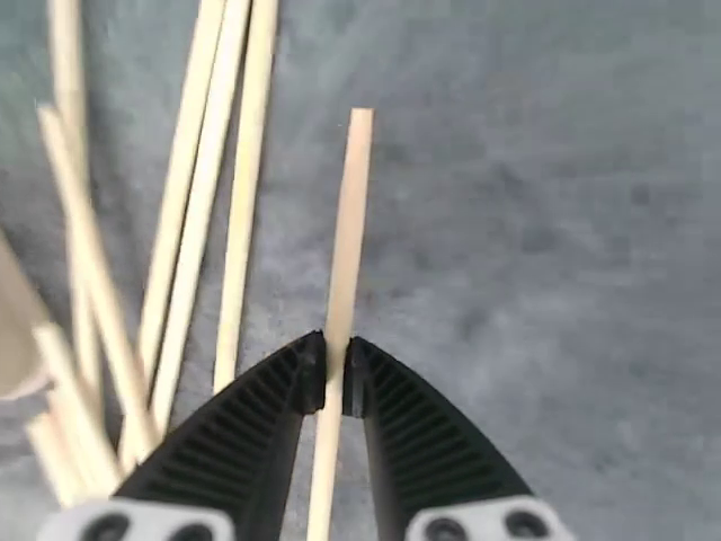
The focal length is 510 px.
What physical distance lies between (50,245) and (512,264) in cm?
13.0

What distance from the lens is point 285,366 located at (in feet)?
0.39

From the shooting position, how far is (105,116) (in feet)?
0.44

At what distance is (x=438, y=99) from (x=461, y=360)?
7.2cm

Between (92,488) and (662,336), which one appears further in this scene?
(92,488)

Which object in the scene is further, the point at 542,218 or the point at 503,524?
the point at 542,218

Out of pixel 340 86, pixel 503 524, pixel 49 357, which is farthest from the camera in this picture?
pixel 49 357

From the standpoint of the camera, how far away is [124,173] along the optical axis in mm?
138

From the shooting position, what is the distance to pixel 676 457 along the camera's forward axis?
0.15 m

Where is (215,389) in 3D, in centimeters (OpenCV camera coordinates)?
(-4.7, 3.6, 15.5)

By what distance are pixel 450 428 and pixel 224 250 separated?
0.08 m

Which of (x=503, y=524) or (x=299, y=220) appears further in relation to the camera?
(x=299, y=220)

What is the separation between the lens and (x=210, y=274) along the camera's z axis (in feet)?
0.48

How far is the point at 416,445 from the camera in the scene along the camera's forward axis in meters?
0.09

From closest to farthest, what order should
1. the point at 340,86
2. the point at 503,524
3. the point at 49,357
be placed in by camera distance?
the point at 503,524 < the point at 340,86 < the point at 49,357

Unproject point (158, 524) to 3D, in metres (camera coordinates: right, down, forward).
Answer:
(-0.030, 0.035, 0.071)

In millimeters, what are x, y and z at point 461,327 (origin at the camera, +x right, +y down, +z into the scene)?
(25, 16, 143)

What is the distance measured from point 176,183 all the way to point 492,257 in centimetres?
8.6

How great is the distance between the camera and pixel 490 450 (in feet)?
0.30

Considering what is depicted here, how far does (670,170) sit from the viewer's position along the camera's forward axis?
0.12m

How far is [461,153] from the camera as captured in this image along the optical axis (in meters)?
0.13

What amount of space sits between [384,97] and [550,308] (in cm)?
7.1
